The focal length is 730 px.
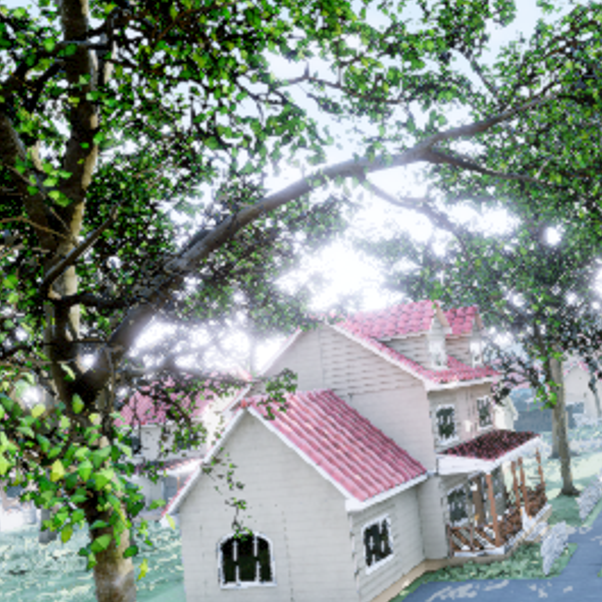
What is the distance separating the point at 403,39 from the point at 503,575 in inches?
759

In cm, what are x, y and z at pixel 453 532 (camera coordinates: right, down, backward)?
(541, 804, -2499)

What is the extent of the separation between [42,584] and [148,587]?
729 centimetres

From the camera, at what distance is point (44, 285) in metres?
10.3

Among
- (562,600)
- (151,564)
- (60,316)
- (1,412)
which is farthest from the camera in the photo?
(151,564)

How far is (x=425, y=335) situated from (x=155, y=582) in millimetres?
15244

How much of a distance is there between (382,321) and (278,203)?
1709cm

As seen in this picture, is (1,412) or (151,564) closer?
(1,412)

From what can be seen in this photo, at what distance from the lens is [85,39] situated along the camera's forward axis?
10607 mm

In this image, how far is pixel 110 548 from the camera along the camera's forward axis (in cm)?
1151

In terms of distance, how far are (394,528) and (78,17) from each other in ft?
59.6

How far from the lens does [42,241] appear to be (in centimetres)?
1195

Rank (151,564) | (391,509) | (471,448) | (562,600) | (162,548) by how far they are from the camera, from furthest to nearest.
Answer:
(162,548) > (151,564) > (471,448) > (391,509) > (562,600)

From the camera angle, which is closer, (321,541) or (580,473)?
(321,541)

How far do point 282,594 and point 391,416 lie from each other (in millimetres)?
7018

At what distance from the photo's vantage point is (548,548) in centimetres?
2277

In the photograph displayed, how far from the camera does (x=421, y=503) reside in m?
25.6

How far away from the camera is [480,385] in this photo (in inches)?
1226

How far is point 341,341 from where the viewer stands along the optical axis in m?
27.5

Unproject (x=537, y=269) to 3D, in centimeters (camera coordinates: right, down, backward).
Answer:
(1081, -144, -3157)

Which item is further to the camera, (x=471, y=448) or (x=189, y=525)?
(x=471, y=448)

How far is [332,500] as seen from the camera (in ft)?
71.4

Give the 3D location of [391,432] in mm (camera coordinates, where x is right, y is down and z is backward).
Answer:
(3444, 4734, -26280)
